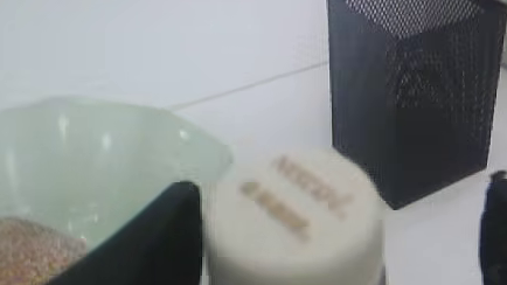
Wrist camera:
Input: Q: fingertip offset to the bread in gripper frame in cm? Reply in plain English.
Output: Reaching the bread means the fingers travel 12.7cm left, 7.4cm down and 8.1cm forward.
